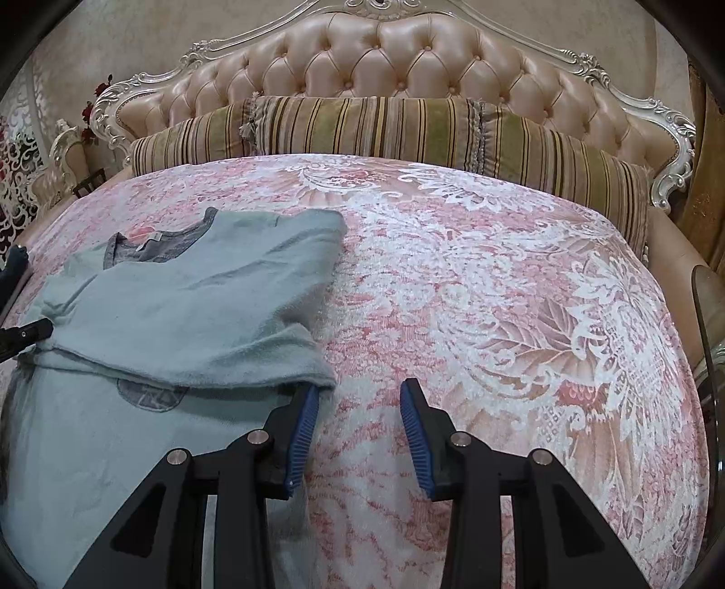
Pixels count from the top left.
closer to viewer the point at (315, 305) vs the point at (320, 542): the point at (320, 542)
sensor-to-point at (522, 418) distance: 12.1 centimeters
the point at (214, 419) camera distance: 11.8 centimeters
